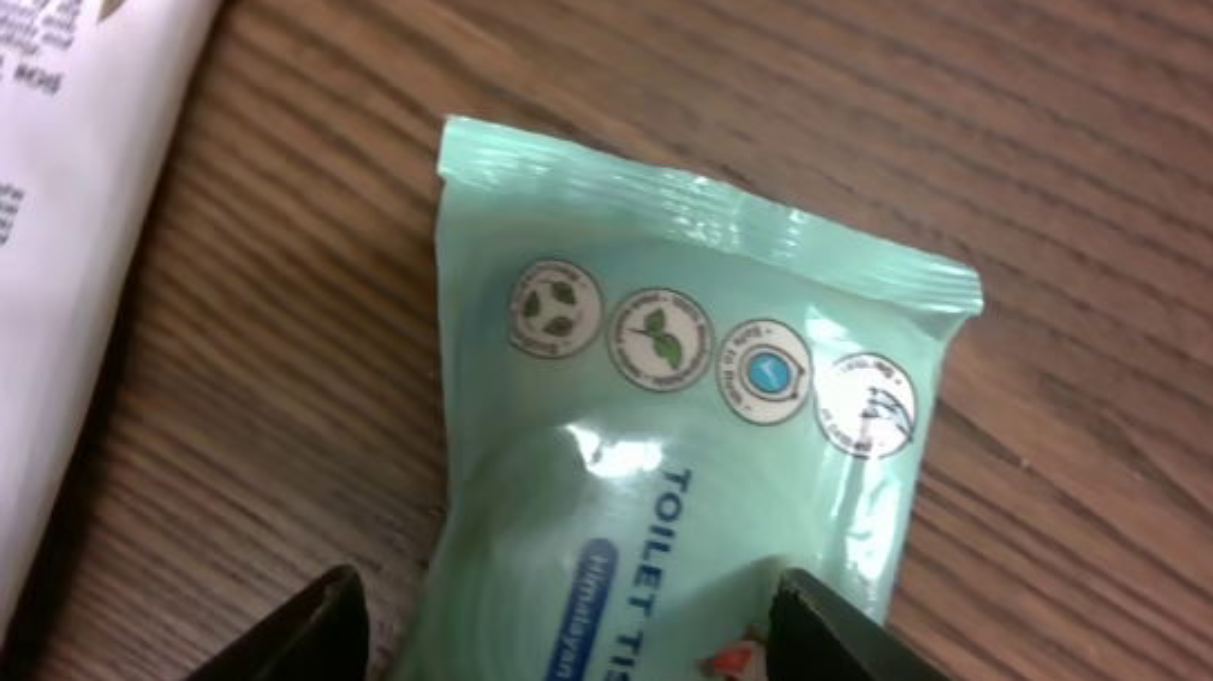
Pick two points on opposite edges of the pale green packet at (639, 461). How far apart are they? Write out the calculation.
Real span ≈ 6.6 cm
Endpoints: (451, 436), (909, 497)
Span in pixels = √((909 - 451)² + (497 - 436)²) = 462 px
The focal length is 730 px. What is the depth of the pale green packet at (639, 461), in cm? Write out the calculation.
Depth = focal length × real span / span in pixels = 730 × 6.6 / 462 = 10.4 cm
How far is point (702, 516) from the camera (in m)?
0.094
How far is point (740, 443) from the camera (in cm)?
9.6
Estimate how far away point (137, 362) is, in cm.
12.4
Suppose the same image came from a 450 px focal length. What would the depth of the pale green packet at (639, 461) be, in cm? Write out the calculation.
Depth = focal length × real span / span in pixels = 450 × 6.6 / 462 = 6.4 cm
